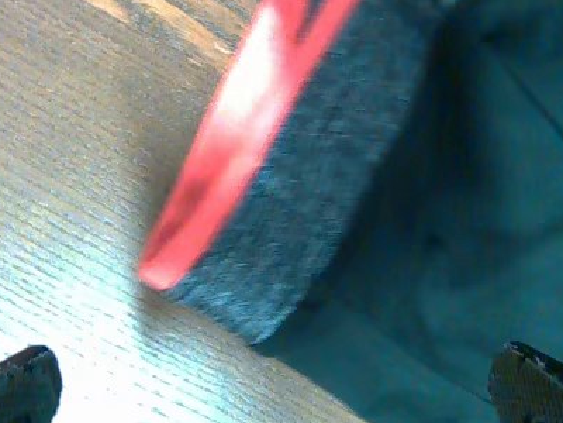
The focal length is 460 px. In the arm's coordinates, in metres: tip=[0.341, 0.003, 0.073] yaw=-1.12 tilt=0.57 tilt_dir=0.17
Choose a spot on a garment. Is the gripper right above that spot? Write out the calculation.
Garment: pixel (535, 238)
Spot straight below the gripper: (239, 314)
Gap right in the picture ~ 0.128 m
Gap up in the picture ~ 0.030 m
Picture right, in the arm's axes = (cos(yaw), sin(yaw)) = (cos(-1.12), sin(-1.12)) = (0.436, -0.900)
Picture up, in the arm's axes = (-sin(yaw), cos(yaw)) = (0.900, 0.436)
Move = gap right * picture right + gap up * picture up = 0.128 * (0.436, -0.900) + 0.030 * (0.900, 0.436) = (0.083, -0.102) m
New position = tip + move = (0.341, 0.003) + (0.083, -0.102) = (0.424, -0.099) m
Distance to move = sqrt(0.083**2 + (-0.102)**2) = 0.132 m
Lined up (within 0.02 m)? 0.132 >= 0.02, so no
